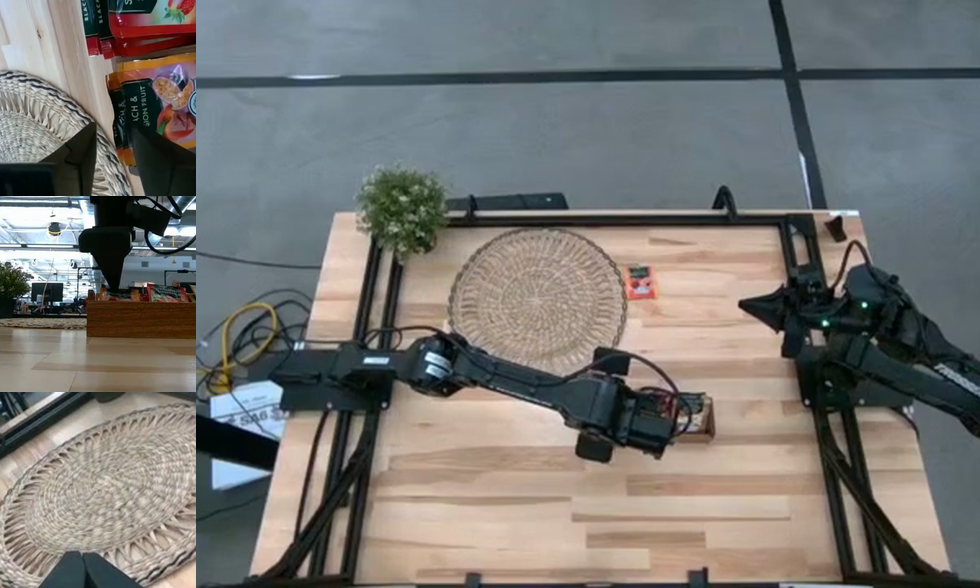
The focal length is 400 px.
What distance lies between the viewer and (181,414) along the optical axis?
602mm

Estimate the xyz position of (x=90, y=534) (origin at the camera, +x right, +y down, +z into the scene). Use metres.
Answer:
(-0.010, 0.053, 0.471)

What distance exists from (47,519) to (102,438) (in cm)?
18.4

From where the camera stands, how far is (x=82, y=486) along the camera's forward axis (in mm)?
562

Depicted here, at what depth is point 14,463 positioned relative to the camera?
0.730 meters

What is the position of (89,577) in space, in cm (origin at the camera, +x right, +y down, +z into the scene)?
(-0.2, 2.0, 8.9)

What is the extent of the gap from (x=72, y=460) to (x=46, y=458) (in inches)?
2.65

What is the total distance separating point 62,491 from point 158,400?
0.785 ft

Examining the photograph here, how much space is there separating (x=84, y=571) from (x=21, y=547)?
1.415 feet

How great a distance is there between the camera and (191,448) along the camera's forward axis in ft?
1.710

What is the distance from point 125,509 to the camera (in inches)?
18.93

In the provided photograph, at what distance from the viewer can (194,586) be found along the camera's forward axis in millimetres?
364

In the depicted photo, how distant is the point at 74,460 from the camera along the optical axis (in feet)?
2.068

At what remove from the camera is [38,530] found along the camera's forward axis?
0.522 meters

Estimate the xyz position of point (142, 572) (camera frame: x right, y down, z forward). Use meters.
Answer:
(0.042, 0.081, 0.394)

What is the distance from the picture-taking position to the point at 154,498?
1.553ft
